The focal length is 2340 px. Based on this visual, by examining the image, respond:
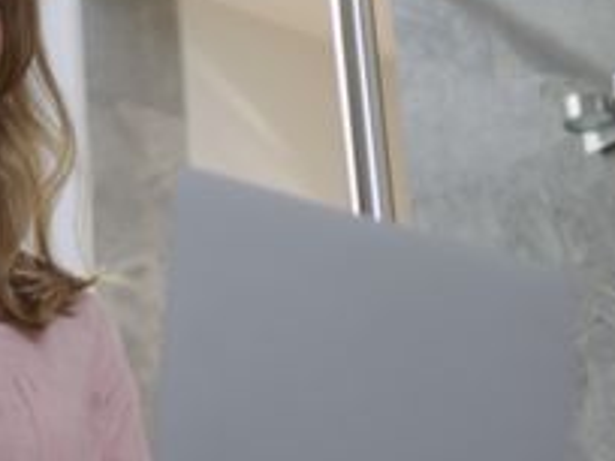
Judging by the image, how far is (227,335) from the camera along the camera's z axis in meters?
0.91

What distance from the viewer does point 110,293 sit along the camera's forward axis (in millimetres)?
3243

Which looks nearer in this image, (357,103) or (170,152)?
(357,103)

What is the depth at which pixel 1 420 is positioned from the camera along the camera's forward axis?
1165mm

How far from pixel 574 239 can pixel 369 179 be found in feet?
2.77

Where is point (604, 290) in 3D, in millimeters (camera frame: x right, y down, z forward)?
(302, 62, 2428)

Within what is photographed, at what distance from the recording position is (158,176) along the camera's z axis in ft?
11.4

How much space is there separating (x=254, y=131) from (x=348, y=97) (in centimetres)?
223

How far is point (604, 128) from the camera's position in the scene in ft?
8.08

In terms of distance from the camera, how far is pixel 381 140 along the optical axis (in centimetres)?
169

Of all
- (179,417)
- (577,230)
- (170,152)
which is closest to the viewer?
(179,417)

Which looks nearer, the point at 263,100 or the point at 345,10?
the point at 345,10

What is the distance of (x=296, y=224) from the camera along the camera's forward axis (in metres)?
0.95

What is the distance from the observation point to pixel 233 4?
3912mm

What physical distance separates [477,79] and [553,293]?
5.32 ft

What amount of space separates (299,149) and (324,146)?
100 mm

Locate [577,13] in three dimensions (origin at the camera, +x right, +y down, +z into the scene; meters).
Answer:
(0.29, -0.23, 2.55)

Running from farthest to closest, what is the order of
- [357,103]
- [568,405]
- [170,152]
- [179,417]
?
[170,152] → [357,103] → [568,405] → [179,417]

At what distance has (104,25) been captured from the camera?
3524 millimetres

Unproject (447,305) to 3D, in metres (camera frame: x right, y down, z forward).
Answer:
(0.06, 0.03, 1.00)

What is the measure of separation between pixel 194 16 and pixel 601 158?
145cm

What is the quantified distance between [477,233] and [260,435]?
1.72 metres

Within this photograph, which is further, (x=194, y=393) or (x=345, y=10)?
(x=345, y=10)
